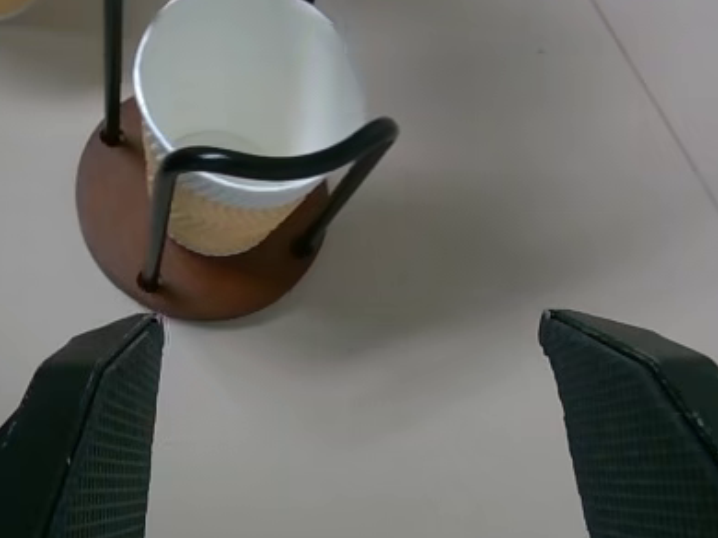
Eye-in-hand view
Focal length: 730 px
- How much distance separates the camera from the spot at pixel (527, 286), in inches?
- I'd estimate 13.7 inches.
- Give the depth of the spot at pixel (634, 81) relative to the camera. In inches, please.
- 16.3 inches, roughly.
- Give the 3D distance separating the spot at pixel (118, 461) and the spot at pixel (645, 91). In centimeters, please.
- About 40.2 centimeters.
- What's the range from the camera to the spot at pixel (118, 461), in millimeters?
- 78 millimeters.
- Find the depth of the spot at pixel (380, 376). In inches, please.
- Looks like 12.2 inches.
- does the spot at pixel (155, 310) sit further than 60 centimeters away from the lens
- Nope.
